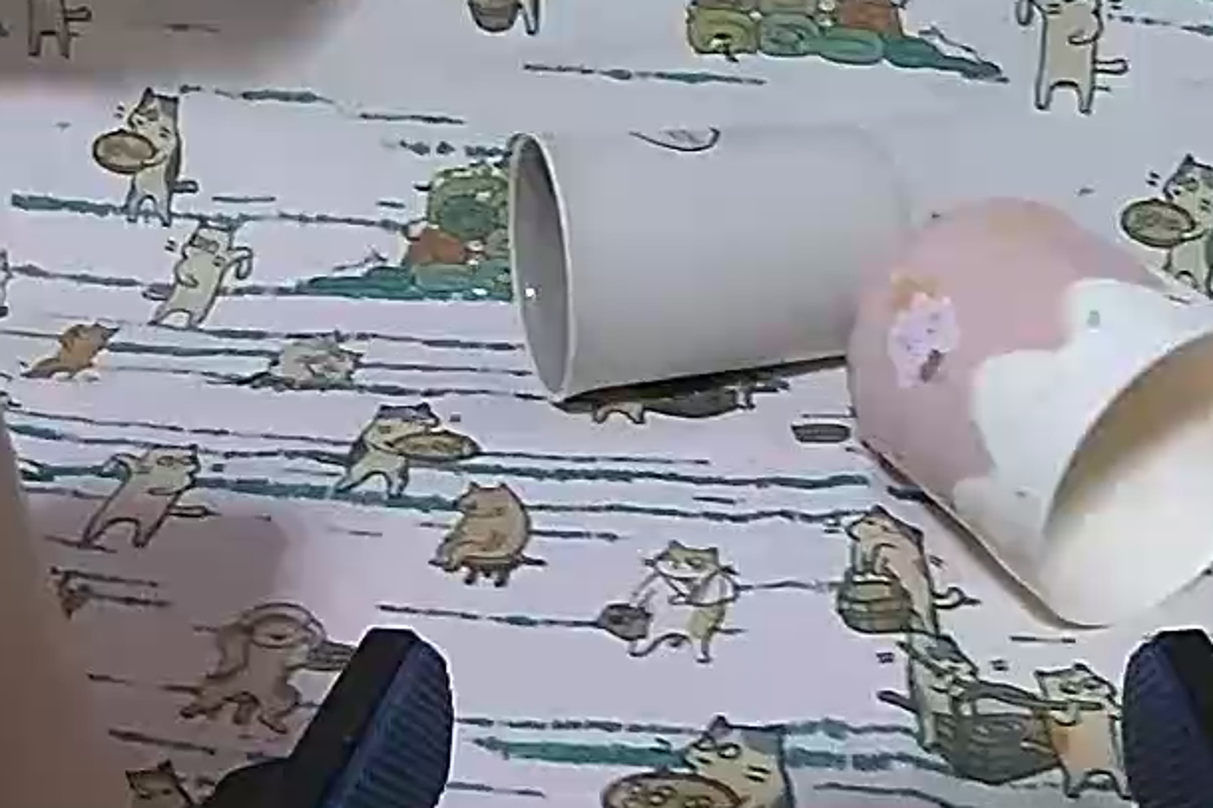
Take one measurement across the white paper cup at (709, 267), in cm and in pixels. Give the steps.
True span ≈ 7.2 cm
Endpoints: (704, 131), (713, 373)
Apparent span = sqrt((713 - 704)^2 + (373 - 131)^2) = 242 px
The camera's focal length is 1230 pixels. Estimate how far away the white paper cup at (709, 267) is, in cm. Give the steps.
Distance from the camera = focal length * true span / apparent span = 1230 * 7.2 / 242 = 36.6 cm
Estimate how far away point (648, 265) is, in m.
0.339
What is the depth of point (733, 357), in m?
0.372
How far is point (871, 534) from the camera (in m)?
0.317
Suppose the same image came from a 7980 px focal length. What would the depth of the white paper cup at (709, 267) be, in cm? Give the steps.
Distance from the camera = focal length * true span / apparent span = 7980 * 7.2 / 242 = 237.4 cm
